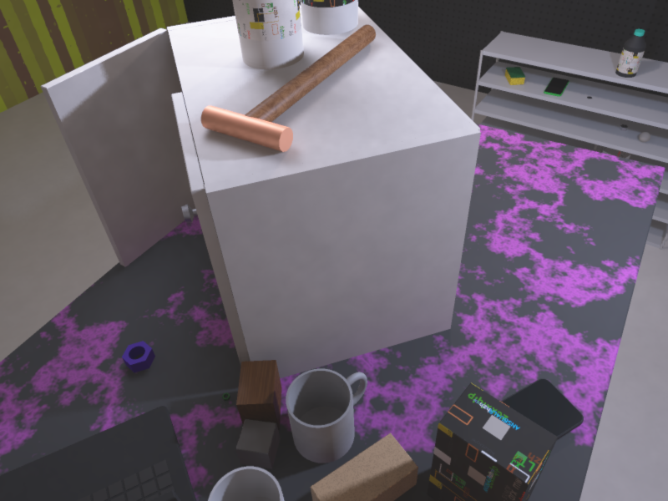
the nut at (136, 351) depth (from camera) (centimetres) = 83
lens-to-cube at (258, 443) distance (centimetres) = 68
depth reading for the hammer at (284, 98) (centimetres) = 65
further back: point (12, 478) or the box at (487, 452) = point (12, 478)
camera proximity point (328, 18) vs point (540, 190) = point (328, 18)
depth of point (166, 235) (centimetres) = 104
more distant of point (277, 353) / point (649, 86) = point (649, 86)
